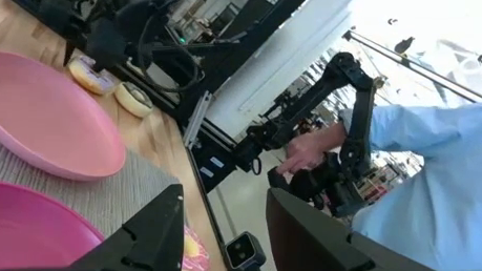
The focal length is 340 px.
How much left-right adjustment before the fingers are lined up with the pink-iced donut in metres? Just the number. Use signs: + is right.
-0.016
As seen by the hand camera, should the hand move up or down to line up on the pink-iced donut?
down
